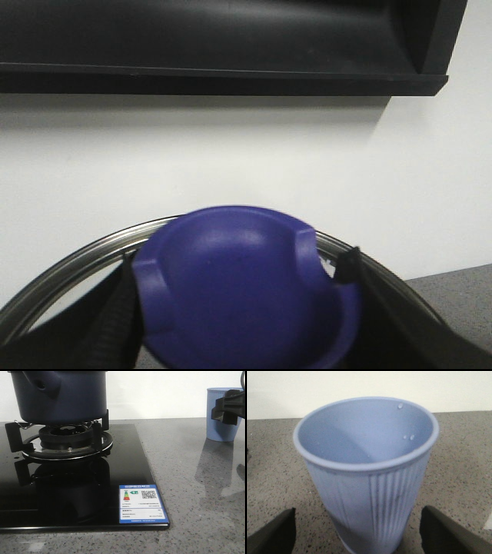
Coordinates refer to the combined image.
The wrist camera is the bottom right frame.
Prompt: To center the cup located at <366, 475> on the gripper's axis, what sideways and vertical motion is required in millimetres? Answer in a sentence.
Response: You point straight at the cup located at <366, 475> after moving 3 millimeters right and 33 millimeters up.

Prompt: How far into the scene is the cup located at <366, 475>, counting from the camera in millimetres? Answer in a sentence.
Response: Measured from the camera, the cup located at <366, 475> is 97 millimeters away.

